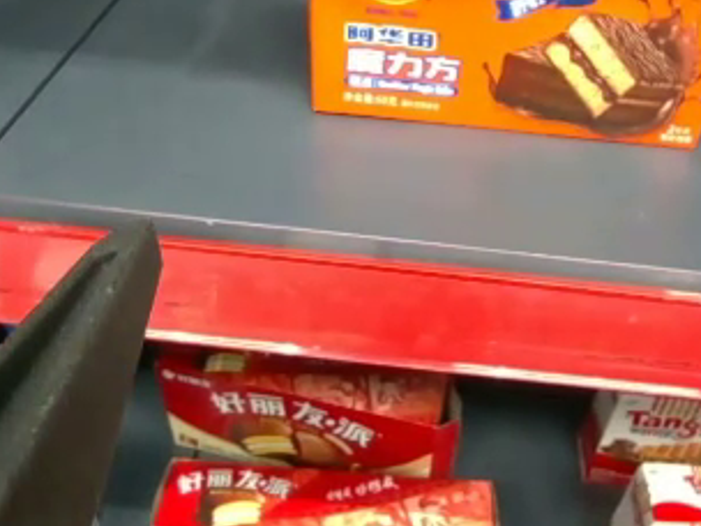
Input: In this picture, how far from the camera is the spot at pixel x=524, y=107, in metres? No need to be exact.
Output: ~0.33 m
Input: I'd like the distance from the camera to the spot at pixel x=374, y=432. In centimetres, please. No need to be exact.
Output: ~59 cm
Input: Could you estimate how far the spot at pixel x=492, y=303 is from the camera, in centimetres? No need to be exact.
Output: ~28 cm
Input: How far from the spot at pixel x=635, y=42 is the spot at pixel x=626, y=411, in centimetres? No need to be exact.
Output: ~37 cm
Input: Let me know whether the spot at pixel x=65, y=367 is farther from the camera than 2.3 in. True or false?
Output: true
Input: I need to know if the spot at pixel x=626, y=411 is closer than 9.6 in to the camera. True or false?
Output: false
